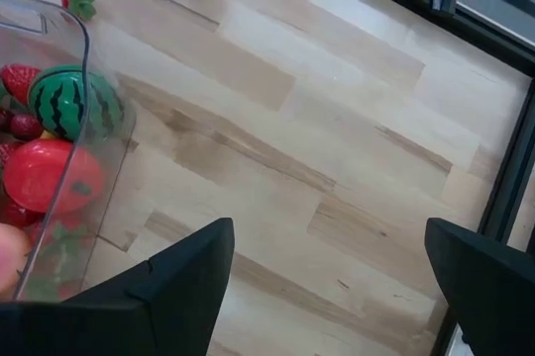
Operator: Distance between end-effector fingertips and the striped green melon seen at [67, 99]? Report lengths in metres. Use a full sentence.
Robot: Measured at the fingertips, my distance to the striped green melon seen at [67, 99] is 0.242 m.
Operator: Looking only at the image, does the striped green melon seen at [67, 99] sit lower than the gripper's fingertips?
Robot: No.
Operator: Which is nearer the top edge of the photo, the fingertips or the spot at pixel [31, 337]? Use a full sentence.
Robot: The fingertips are closer to the top edge than the spot at pixel [31, 337].
